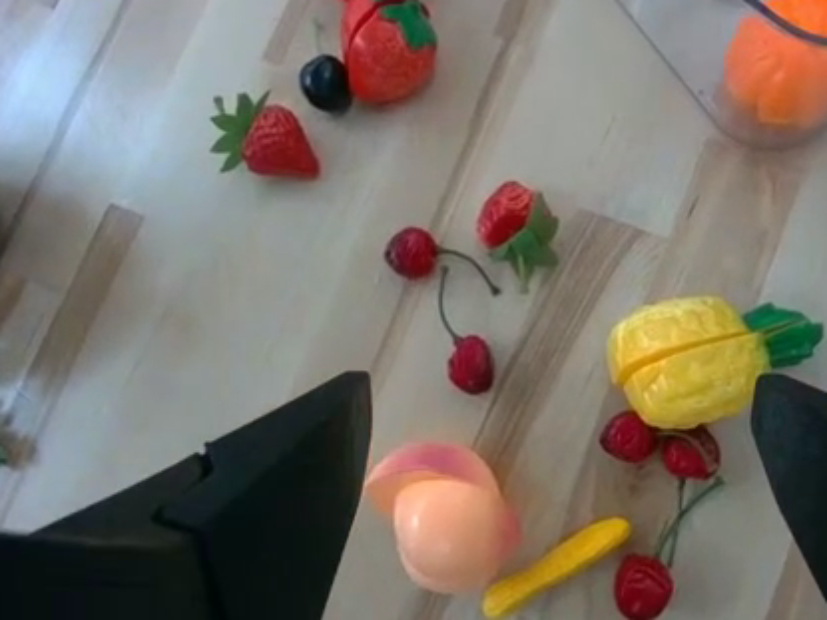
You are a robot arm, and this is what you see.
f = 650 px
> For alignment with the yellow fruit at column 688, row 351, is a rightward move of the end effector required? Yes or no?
Yes.
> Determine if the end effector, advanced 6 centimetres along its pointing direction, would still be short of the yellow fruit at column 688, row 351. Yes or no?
Yes.
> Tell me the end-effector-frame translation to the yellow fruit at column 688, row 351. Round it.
In the end effector's own frame, reaching the yellow fruit at column 688, row 351 takes a move of 5 centimetres to the right, 4 centimetres down and 11 centimetres forward.
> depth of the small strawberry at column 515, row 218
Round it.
Relative to the camera, the small strawberry at column 515, row 218 sits at a depth of 26 centimetres.
